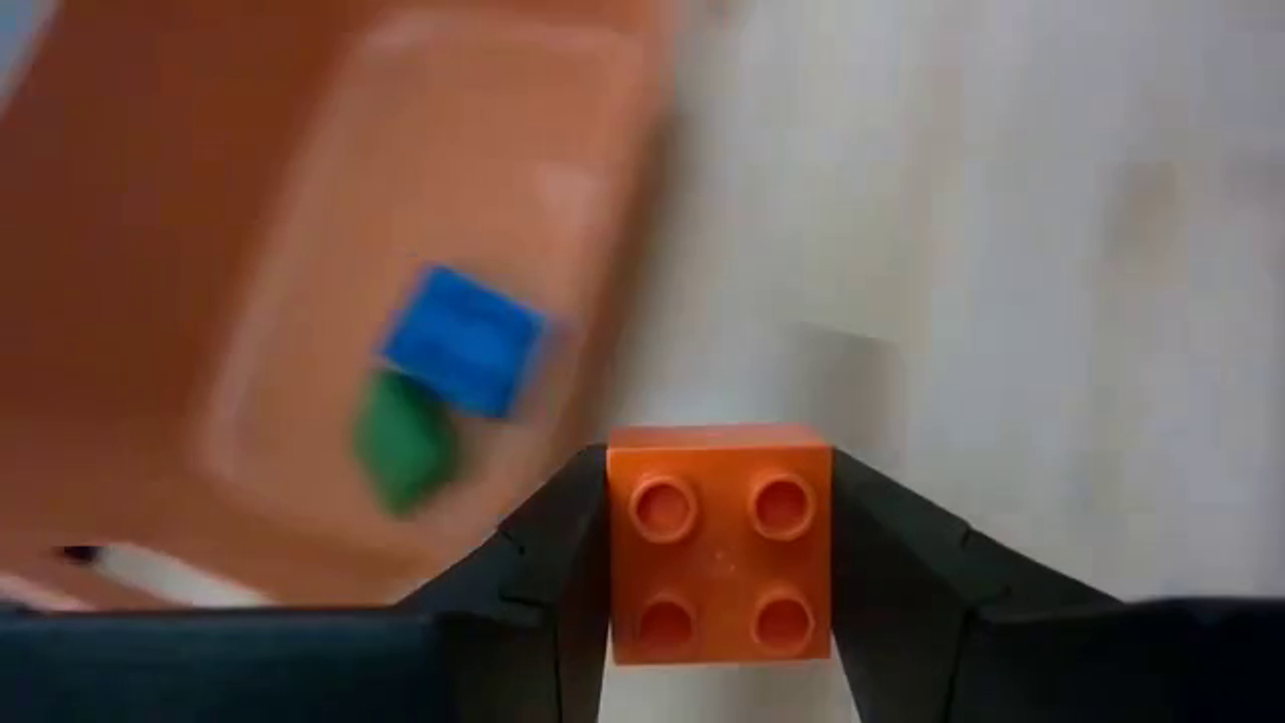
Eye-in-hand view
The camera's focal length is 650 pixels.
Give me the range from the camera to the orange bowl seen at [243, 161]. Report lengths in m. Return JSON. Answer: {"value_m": 0.208}
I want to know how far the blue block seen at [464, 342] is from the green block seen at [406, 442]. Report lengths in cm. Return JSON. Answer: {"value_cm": 3.2}
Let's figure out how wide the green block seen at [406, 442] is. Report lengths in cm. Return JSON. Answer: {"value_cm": 2.8}
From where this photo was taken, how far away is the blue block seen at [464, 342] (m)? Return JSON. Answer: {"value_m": 0.181}
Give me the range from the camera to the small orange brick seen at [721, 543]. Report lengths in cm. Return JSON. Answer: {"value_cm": 8.5}
